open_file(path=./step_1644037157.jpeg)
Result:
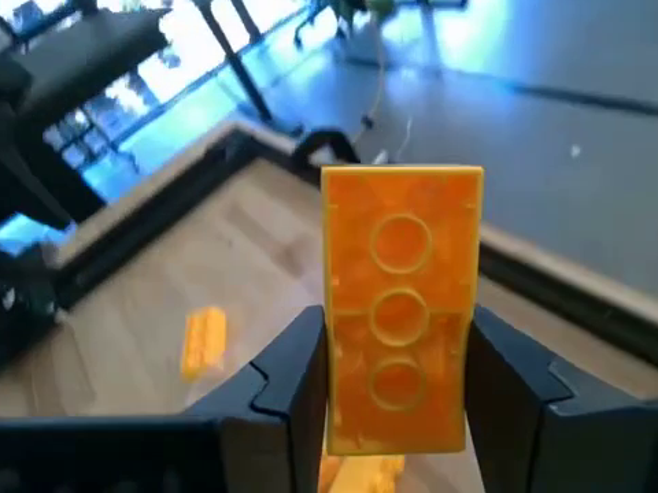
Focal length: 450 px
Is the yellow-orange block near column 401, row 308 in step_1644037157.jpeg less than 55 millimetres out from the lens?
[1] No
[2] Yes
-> [1]
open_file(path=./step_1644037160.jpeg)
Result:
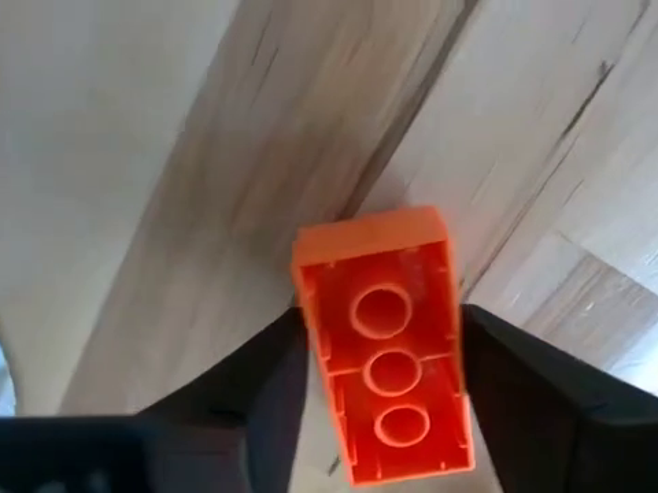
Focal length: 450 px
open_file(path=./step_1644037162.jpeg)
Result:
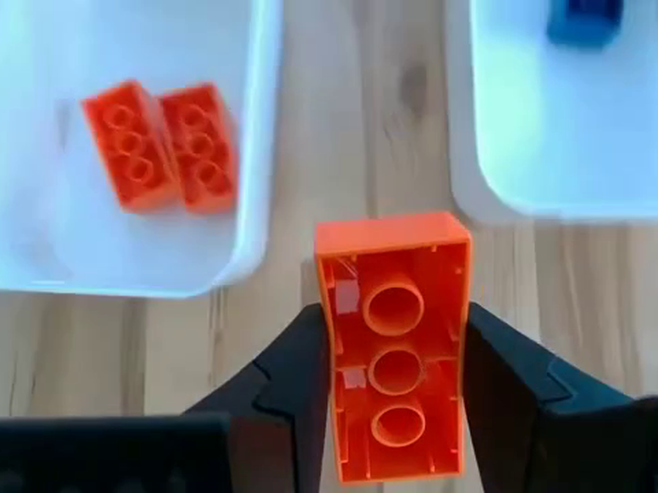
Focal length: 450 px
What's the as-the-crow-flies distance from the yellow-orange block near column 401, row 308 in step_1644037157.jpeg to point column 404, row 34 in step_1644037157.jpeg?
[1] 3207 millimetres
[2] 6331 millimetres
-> [1]
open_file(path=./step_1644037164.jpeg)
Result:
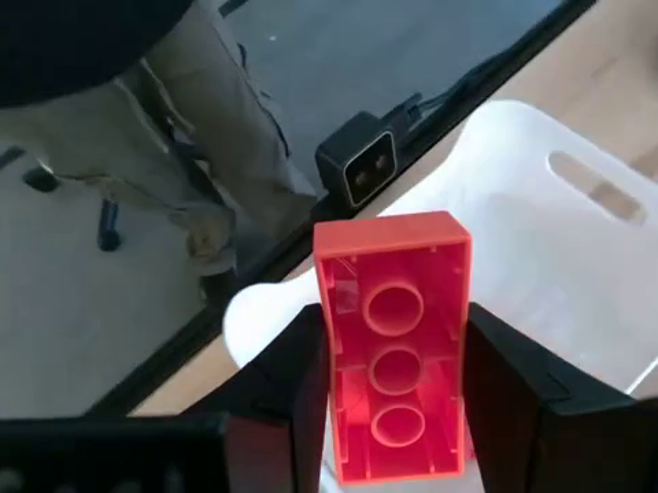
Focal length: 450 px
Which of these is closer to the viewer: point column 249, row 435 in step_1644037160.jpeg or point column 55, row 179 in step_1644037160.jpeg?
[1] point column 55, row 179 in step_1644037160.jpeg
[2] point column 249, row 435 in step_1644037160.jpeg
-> [2]
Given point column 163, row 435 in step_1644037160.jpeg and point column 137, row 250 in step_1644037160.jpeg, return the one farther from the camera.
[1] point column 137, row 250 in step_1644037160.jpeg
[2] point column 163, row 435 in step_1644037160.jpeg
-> [1]
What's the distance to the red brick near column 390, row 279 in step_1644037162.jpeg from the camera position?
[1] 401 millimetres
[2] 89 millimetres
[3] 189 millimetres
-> [2]
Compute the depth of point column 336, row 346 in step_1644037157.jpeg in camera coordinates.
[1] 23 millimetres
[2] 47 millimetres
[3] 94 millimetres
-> [3]
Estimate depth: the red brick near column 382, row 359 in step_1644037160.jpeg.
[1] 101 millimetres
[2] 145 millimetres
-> [1]
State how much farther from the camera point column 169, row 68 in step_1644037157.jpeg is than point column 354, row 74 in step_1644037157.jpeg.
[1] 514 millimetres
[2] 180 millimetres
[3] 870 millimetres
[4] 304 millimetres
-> [1]
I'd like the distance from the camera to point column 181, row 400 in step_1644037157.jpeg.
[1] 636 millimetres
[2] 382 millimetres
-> [2]
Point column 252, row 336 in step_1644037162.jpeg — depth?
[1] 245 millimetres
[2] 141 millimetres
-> [1]
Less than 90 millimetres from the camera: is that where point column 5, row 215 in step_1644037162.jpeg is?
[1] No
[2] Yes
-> [1]
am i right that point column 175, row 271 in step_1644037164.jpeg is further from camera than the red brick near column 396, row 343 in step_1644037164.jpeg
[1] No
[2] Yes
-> [2]
